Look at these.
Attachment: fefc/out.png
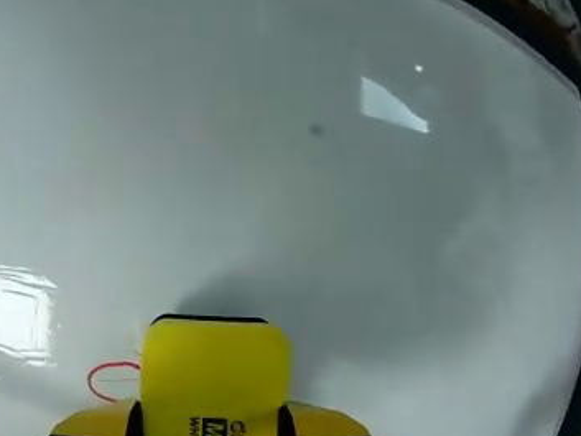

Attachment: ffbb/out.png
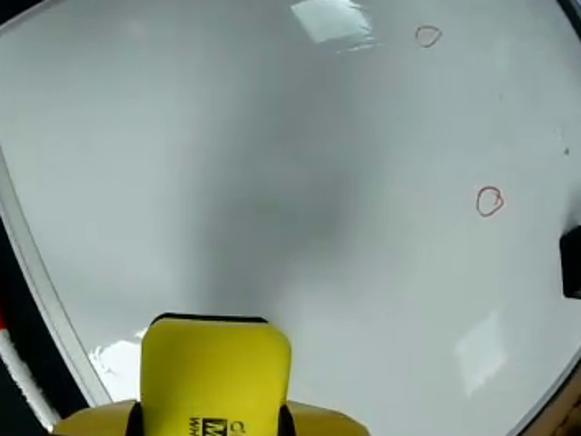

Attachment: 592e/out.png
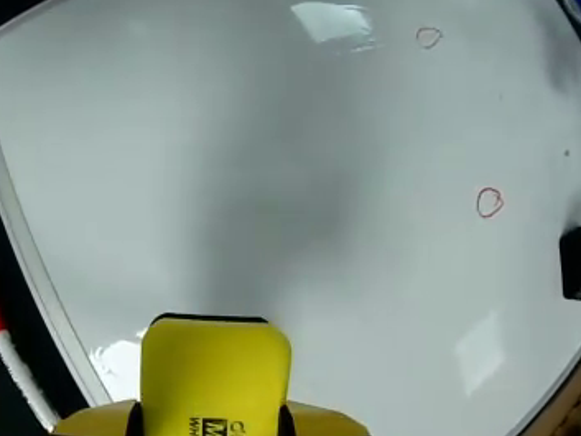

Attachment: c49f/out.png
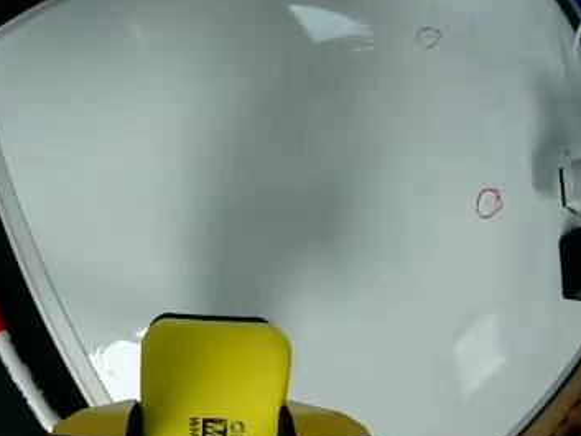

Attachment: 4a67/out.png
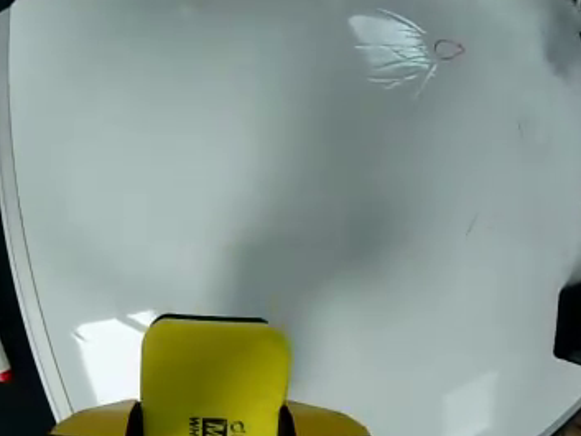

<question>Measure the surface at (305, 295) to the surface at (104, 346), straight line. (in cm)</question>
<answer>Roughly 13.9 cm in a straight line.</answer>
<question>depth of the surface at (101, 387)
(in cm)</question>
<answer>19.0 cm from the camera.</answer>
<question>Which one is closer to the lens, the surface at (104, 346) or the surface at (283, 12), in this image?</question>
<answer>The surface at (104, 346) sits closer.</answer>
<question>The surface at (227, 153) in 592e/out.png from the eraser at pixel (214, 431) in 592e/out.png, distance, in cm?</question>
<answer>Best guess: 17.4 cm.</answer>
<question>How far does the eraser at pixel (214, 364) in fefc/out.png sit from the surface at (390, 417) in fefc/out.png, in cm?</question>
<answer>Around 12.3 cm.</answer>
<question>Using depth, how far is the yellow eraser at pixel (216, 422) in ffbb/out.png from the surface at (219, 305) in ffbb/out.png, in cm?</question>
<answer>It's about 12.6 cm.</answer>
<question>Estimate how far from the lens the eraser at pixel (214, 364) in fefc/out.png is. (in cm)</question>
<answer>The eraser at pixel (214, 364) in fefc/out.png sits about 9.4 cm away.</answer>
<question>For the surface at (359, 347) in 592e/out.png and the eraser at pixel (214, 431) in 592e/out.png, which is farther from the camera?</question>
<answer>It would be the surface at (359, 347) in 592e/out.png.</answer>
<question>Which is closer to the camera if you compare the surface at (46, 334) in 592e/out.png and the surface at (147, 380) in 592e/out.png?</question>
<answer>Closer: the surface at (147, 380) in 592e/out.png</answer>
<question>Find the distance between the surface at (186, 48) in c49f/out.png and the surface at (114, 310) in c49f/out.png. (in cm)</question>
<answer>Straight line: 19.2 cm.</answer>
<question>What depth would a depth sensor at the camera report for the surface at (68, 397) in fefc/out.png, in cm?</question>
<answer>11.8 cm from the camera.</answer>
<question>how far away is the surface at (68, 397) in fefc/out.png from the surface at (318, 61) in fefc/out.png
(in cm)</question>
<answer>It comes to 20.1 cm.</answer>
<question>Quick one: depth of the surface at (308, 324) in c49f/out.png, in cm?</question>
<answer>I'd say 22.7 cm.</answer>
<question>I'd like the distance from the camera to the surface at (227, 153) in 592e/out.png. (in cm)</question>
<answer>I'd say 22.4 cm.</answer>
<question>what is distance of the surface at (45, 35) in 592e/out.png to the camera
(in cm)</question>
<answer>Looks like 19.9 cm.</answer>
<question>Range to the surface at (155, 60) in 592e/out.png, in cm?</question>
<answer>Roughly 21.9 cm from the viewpoint.</answer>
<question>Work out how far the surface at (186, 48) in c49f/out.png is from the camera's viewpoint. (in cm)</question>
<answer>I'd say 22.5 cm.</answer>
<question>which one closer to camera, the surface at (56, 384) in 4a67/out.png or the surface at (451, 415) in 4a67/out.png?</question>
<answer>It looks like the surface at (56, 384) in 4a67/out.png is nearer.</answer>
